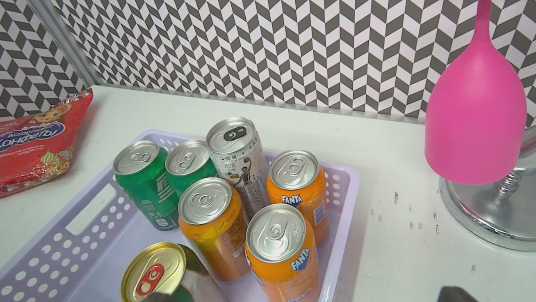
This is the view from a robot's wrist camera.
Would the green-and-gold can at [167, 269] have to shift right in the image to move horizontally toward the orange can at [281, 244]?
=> Yes
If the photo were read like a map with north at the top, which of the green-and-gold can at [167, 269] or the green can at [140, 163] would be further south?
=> The green-and-gold can
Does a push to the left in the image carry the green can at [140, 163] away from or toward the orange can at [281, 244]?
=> Away from
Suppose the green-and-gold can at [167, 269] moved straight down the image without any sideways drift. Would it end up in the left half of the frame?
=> Yes
